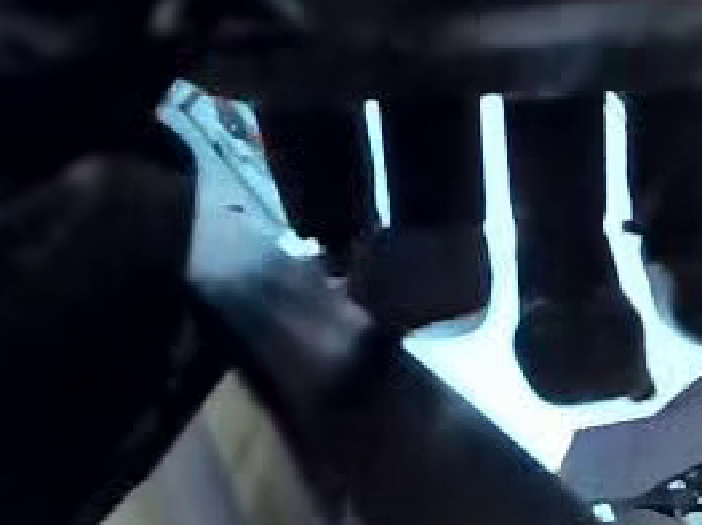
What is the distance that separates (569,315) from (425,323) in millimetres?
19

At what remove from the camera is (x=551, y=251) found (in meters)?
0.106

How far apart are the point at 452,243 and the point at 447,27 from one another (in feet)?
0.176

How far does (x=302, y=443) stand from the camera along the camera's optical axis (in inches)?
2.55

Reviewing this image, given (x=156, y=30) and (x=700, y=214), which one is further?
(x=700, y=214)

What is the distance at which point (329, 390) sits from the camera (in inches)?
2.69

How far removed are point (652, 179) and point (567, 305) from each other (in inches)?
0.77

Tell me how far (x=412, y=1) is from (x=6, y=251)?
0.035 m

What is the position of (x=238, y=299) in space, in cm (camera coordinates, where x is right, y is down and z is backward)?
(-1.1, 0.4, -8.0)

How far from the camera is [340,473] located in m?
0.061

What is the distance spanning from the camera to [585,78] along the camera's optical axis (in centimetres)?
7.1

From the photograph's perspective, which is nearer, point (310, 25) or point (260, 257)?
point (310, 25)

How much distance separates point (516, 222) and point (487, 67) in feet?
0.138

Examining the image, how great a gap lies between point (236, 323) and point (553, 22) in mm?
40

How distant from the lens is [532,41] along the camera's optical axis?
0.207 ft

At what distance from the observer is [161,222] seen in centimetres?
7.0

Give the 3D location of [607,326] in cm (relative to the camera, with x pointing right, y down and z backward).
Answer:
(3.4, 0.9, -10.5)

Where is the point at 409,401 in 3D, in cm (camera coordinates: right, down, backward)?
(0.5, 1.2, -6.7)

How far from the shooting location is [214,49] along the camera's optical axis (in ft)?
0.221

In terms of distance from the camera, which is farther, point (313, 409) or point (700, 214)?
point (700, 214)

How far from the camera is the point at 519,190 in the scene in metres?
0.104
